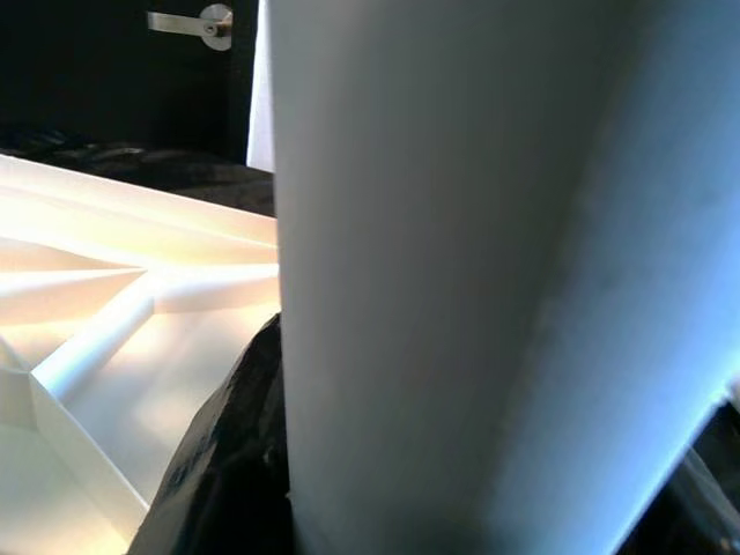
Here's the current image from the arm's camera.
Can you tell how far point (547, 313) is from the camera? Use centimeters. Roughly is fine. 5 cm
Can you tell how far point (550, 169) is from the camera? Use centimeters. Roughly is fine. 4 cm
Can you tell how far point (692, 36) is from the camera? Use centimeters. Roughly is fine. 4 cm
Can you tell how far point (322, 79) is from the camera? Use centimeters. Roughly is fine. 5 cm
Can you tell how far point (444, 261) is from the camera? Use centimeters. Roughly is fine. 5 cm
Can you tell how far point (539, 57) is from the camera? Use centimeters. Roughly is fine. 4 cm
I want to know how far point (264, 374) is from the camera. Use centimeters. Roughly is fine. 7 cm
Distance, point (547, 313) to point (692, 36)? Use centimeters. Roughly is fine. 3 cm
